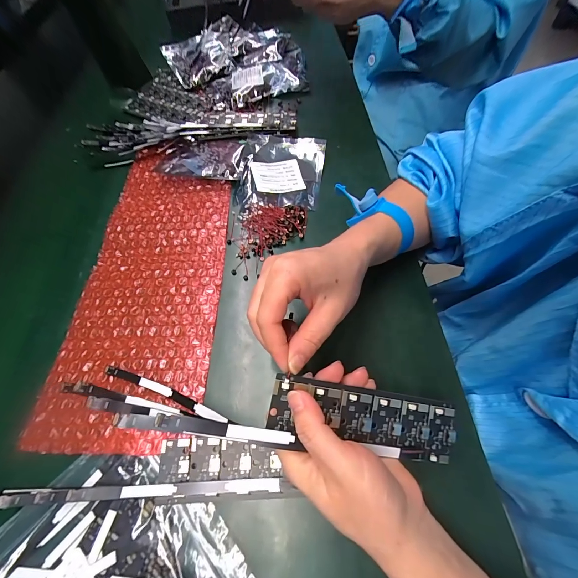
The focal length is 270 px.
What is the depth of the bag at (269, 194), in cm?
31.9
